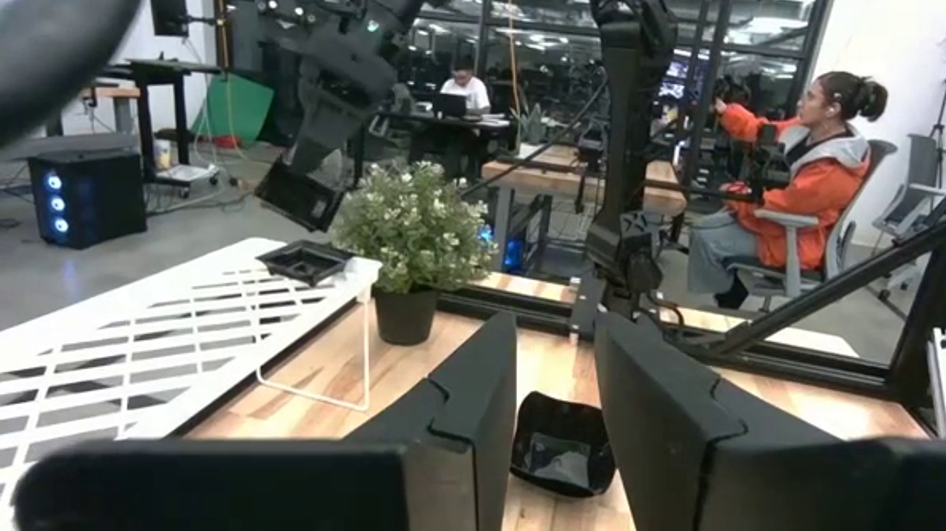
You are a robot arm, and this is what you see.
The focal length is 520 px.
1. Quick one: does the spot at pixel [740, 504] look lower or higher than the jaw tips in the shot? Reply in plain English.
The spot at pixel [740, 504] is lower in the shot.
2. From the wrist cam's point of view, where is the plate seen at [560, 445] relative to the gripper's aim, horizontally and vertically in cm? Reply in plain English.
To center the plate seen at [560, 445] on the tool axis, the gripper moves 3.1 cm right and 25.8 cm down.
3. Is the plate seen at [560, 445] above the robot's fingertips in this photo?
No.
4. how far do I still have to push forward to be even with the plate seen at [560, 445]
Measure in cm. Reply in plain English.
The approach-axis offset between the TCP and the plate seen at [560, 445] is 26.7 cm.
